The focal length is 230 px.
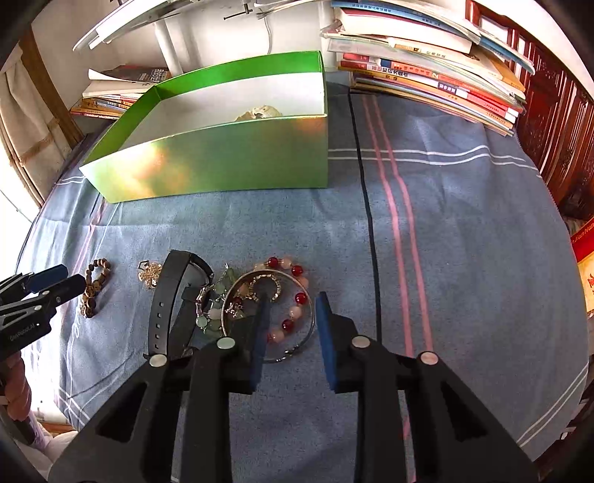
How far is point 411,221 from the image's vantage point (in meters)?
0.168

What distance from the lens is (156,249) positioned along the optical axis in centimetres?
18.5

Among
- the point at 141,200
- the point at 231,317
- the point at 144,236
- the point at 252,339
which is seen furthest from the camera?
the point at 141,200

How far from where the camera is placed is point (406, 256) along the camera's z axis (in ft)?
0.511

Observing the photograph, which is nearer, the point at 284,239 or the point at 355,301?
the point at 355,301

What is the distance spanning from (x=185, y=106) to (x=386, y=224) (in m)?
0.358

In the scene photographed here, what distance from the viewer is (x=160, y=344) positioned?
0.114 m

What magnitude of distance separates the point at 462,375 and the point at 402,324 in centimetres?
6.4

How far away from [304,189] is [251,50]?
0.457m

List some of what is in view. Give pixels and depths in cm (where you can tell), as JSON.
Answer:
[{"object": "black watch", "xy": [167, 297], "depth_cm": 12.1}, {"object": "silver bangle", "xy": [238, 290]}, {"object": "pale green bead string", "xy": [214, 316]}]

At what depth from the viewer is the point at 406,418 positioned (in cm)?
9.7

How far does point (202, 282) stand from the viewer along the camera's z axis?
0.503ft

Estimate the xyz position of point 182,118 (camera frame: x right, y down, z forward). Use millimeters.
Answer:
(-186, -205, 308)

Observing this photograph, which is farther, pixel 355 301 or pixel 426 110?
pixel 426 110

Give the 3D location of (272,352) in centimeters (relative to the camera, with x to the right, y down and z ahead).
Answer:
(-1.3, 7.1, 13.4)

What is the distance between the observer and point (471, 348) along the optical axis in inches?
4.43

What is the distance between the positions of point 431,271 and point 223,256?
161 mm

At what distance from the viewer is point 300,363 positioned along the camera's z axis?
0.424 ft
